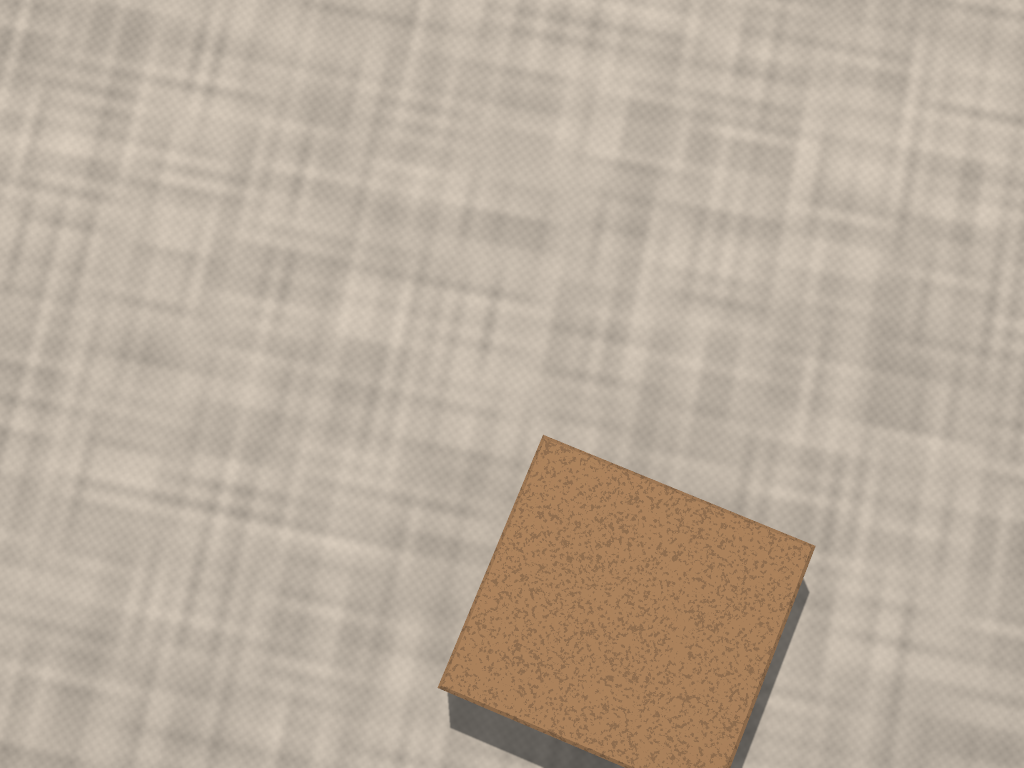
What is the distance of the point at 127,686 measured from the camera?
38.2 cm

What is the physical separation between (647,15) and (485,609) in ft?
0.504

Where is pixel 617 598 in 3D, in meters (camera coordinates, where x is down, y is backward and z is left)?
(0.045, -0.350, -0.022)

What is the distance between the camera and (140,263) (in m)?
0.399

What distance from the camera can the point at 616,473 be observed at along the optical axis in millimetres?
355

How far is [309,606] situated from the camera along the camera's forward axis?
38.4 cm

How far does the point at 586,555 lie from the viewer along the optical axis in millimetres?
352

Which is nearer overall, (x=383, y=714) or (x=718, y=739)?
(x=718, y=739)

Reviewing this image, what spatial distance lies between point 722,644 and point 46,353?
6.82 inches

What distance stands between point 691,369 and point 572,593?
2.72 inches

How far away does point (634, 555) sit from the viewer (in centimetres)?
35.2

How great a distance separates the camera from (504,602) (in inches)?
13.80

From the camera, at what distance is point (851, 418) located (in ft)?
1.274

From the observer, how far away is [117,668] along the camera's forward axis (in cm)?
38.2

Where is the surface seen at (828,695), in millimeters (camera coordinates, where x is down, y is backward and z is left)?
(71, -377, -72)

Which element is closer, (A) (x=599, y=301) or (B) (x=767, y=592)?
(B) (x=767, y=592)

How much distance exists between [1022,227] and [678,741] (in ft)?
0.491

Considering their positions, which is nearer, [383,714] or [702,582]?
[702,582]

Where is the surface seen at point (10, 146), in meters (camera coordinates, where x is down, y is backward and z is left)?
(-0.058, -0.405, 0.122)

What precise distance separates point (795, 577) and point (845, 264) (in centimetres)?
8.4
